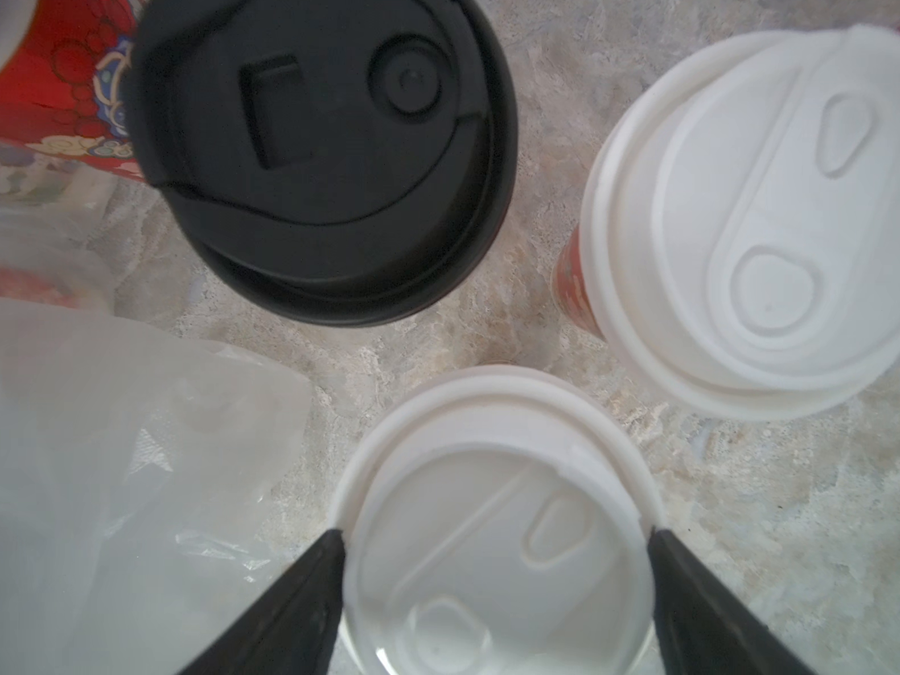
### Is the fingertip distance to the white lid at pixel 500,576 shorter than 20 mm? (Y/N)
Y

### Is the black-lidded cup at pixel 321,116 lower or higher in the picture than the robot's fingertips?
Higher

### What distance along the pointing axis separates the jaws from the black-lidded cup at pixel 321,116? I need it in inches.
1.4 in

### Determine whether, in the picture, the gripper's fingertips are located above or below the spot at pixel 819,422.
Below

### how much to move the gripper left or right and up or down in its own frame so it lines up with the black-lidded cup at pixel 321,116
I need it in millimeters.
Left: 43 mm, up: 90 mm

